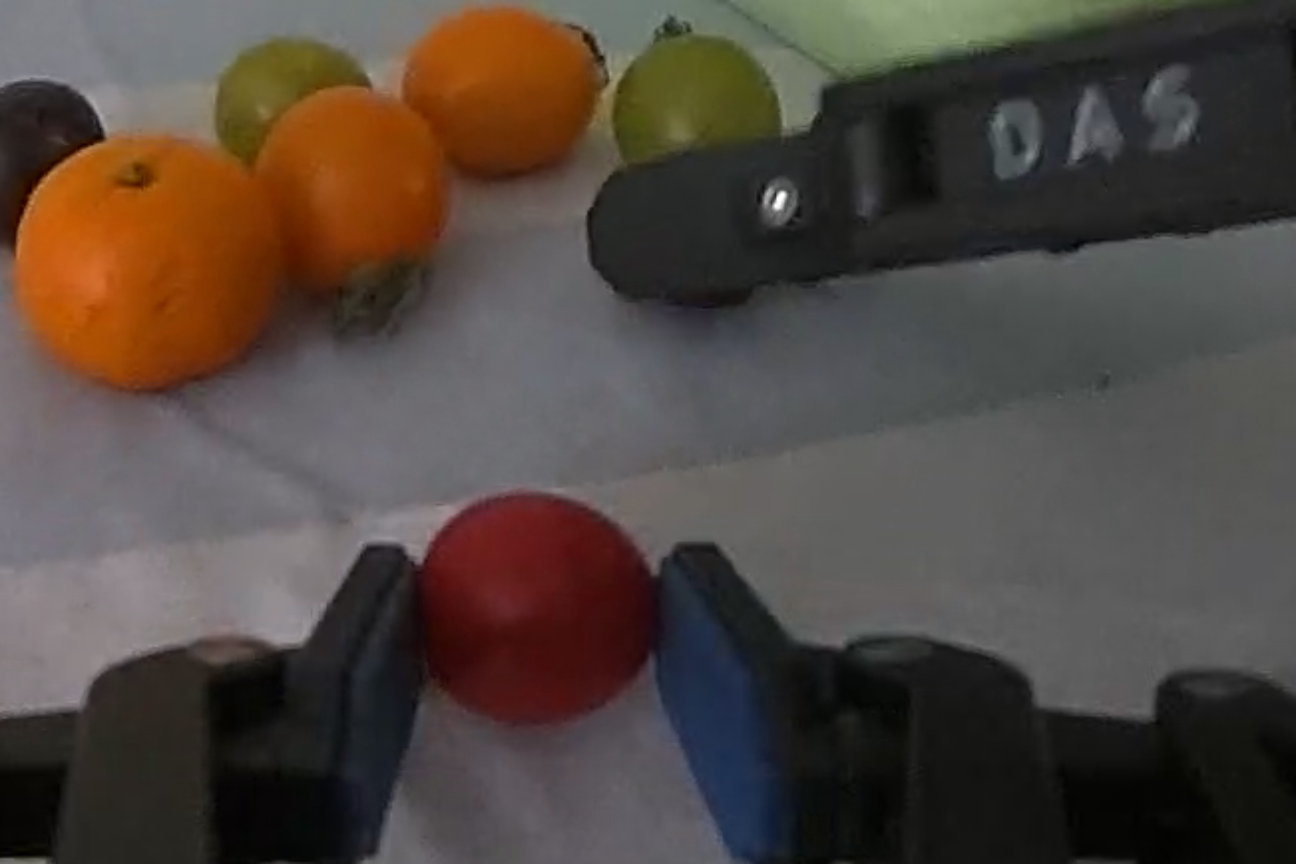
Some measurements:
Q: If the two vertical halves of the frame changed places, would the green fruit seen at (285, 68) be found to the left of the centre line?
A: no
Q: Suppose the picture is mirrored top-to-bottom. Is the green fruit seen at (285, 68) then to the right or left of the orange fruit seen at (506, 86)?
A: left
